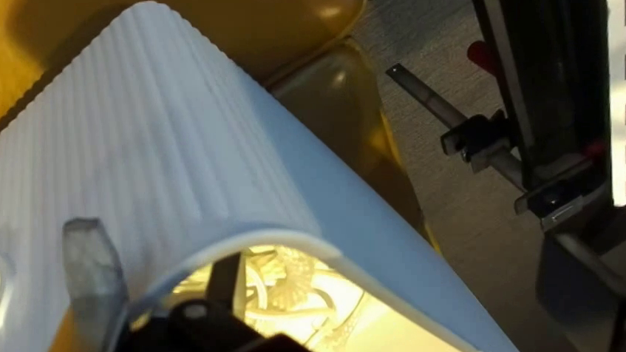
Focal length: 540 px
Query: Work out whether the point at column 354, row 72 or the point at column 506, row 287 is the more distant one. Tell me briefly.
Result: Looks like the point at column 506, row 287.
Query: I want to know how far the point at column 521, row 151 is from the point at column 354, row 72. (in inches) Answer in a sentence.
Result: My estimate is 7.0 inches.
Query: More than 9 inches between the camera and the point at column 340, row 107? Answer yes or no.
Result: Yes.
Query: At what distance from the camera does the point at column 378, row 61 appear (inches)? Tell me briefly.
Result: 47.9 inches or so.
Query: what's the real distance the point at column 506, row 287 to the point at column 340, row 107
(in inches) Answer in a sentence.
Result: I get 75.4 inches.
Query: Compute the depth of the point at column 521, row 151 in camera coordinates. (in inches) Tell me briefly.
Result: Around 16.9 inches.
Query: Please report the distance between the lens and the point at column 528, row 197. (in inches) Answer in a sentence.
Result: That's 16.3 inches.
